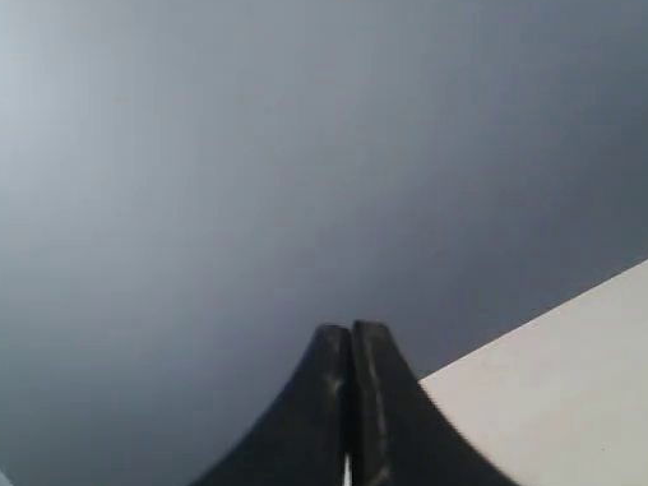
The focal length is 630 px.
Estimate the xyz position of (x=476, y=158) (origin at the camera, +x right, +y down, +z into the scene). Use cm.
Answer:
(21.9, -12.1, 88.8)

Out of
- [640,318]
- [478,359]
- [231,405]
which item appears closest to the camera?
[640,318]

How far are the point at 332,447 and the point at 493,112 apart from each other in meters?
0.847

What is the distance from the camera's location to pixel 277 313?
1001 mm

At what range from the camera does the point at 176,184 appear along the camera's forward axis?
96.4cm

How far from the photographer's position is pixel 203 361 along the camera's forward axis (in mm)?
1042

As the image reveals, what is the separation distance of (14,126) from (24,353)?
0.374m

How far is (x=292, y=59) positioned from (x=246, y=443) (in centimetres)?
86.8

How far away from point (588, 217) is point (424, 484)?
2.924 feet

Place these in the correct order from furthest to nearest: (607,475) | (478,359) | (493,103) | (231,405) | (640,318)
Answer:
1. (231,405)
2. (493,103)
3. (478,359)
4. (640,318)
5. (607,475)

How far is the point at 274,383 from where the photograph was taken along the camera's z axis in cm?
104.0

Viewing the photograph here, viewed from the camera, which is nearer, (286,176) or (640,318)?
(640,318)

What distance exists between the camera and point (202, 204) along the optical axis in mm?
968

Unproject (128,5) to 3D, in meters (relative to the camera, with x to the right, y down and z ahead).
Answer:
(-0.281, -0.341, 0.903)

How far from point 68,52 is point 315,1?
1.217ft

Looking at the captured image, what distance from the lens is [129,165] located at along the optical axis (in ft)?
3.165

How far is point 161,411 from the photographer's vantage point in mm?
1081

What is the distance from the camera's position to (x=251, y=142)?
934 millimetres

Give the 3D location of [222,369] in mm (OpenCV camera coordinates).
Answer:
(-163, 203, 1043)

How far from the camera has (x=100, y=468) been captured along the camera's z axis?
112.7 centimetres

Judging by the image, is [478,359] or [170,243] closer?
[478,359]

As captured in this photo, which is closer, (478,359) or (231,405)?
(478,359)

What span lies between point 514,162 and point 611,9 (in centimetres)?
23.5
